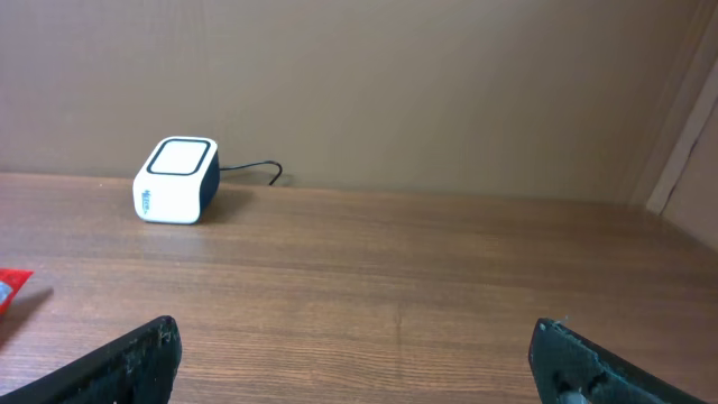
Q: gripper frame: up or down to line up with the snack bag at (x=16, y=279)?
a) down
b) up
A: a) down
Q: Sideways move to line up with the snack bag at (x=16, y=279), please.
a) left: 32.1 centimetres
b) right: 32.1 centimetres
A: a) left: 32.1 centimetres
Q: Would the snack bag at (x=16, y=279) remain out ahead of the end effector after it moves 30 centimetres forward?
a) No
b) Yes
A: a) No
